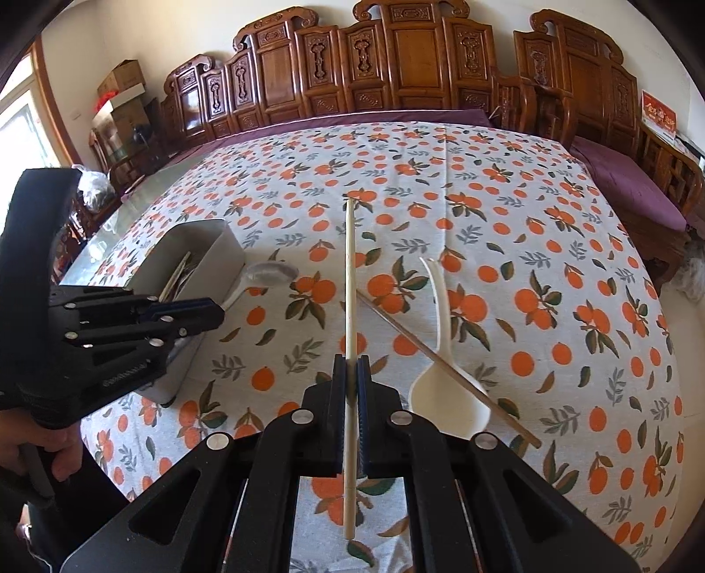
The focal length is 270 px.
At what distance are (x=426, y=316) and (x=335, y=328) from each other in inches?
3.03

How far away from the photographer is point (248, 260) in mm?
305

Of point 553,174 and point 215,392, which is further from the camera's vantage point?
point 553,174

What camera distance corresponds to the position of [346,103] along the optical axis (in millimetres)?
1051

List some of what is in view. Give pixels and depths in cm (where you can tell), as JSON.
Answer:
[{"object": "white spoon", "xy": [445, 388], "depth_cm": 17.1}, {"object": "pale chopstick", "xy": [350, 265]}]

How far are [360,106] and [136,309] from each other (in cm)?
129.3

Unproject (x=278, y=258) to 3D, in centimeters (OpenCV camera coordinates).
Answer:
(-8.1, -4.4, 29.6)

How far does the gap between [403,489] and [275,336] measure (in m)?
0.163

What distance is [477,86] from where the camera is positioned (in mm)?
804

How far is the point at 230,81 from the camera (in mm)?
1080

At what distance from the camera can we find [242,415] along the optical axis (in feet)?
0.624

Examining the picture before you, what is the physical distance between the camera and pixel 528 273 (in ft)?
0.740

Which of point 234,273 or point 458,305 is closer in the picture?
point 458,305

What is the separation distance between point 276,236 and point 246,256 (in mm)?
45

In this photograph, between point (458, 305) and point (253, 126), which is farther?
point (253, 126)

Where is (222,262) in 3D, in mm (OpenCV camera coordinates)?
(-136, -37, 263)

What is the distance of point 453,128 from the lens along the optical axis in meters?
0.487

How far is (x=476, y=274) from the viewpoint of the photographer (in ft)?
0.775
